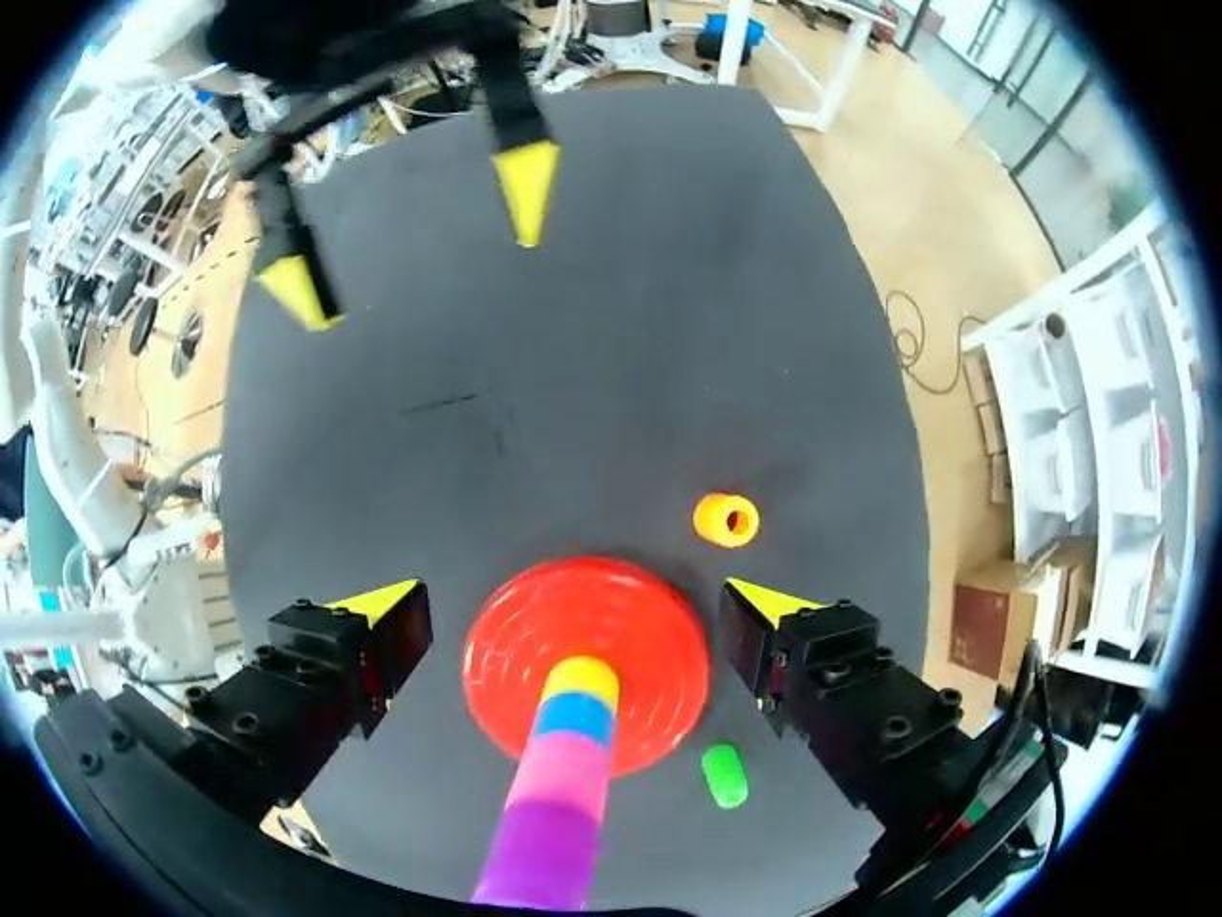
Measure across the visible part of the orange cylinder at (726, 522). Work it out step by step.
Physical span ≈ 3.0 cm
Endpoints: (726, 493), (726, 547)
Apparent span = 547 - 493 = 54 px
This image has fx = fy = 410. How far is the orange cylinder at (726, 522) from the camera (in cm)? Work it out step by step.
Distance from the camera = focal length × physical span / apparent span = 410 × 3.0 / 54 = 22.8 cm
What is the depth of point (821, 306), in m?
0.267
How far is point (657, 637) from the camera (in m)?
0.231
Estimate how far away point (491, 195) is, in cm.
30.9
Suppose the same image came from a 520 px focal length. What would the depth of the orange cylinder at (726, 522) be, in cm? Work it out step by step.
Distance from the camera = focal length × physical span / apparent span = 520 × 3.0 / 54 = 28.9 cm
